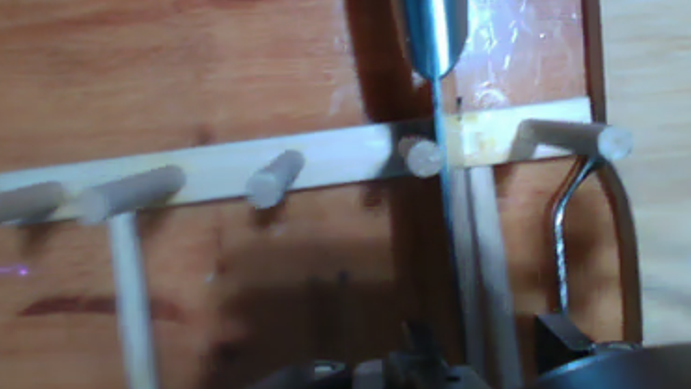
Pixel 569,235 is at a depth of 0.313 meters.
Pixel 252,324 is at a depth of 0.320 meters.
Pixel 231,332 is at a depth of 0.320 meters.
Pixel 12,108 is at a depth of 0.313 meters.
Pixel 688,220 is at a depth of 0.296 meters.
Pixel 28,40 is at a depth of 0.311 meters.
